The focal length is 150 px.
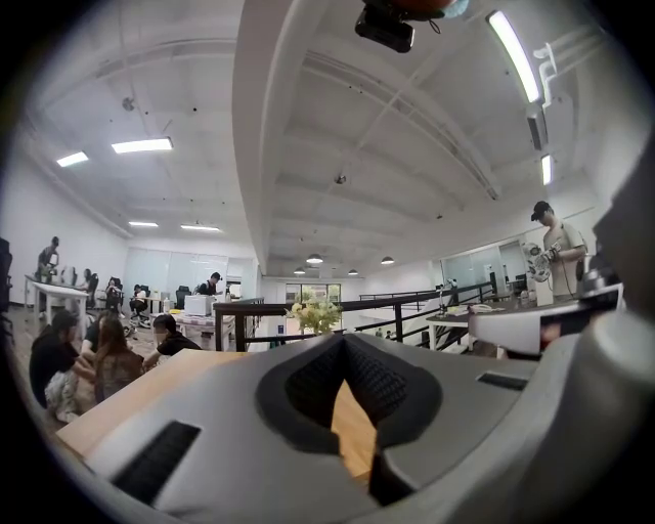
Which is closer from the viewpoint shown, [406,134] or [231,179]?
[406,134]

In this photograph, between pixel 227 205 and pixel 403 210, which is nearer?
pixel 227 205

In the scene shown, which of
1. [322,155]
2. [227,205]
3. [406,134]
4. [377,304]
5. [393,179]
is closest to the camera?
[377,304]

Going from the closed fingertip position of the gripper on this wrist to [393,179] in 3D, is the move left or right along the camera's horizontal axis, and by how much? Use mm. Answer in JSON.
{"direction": "right", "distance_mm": 1349}

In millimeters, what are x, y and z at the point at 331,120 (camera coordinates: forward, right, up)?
(1918, -79, 2187)

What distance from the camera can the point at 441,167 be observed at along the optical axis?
279.7cm

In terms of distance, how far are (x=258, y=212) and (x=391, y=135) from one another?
2530 millimetres

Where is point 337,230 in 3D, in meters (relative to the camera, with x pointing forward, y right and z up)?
(5.651, 0.042, 1.126)

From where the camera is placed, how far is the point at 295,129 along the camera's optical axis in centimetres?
201.3

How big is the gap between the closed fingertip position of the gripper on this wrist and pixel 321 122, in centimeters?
289.4

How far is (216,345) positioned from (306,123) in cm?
296.3

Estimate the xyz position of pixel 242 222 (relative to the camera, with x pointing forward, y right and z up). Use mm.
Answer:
(4930, -3329, 1372)

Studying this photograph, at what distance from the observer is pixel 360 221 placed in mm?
5230

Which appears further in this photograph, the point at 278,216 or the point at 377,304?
the point at 278,216

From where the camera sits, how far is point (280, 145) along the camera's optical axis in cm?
229.0

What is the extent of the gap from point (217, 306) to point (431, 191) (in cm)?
497.9

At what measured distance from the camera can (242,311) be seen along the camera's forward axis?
933mm

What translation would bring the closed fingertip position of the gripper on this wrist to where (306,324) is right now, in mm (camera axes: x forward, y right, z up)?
(493, -129, -208)

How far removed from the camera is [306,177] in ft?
10.47

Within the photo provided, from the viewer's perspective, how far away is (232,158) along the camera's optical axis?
2462 mm

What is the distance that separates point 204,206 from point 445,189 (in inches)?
280.84

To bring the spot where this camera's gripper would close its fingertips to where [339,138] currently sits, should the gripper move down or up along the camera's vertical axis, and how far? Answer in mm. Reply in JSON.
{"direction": "up", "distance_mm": 2163}

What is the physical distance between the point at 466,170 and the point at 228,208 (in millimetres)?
6312

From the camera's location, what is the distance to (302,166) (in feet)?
9.39

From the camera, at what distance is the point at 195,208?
12.371 ft

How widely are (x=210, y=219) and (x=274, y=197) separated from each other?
9.526ft

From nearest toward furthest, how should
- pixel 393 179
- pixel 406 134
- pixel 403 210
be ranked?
1. pixel 406 134
2. pixel 393 179
3. pixel 403 210
